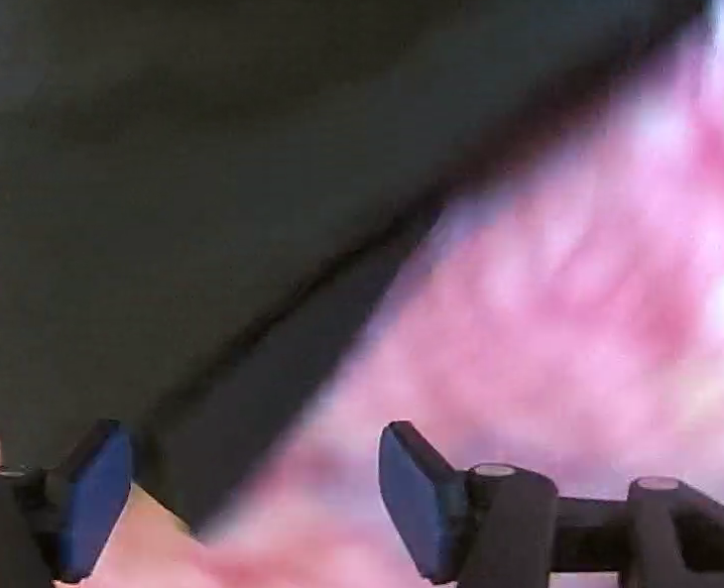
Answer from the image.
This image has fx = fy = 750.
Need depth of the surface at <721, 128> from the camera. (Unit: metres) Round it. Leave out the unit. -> 0.16
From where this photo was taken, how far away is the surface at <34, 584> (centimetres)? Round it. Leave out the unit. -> 7
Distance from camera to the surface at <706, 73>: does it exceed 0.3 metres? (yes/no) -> No
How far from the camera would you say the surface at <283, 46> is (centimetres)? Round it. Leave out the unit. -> 19
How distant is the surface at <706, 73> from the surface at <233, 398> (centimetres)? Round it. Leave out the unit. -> 14
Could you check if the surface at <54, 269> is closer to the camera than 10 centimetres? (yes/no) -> No
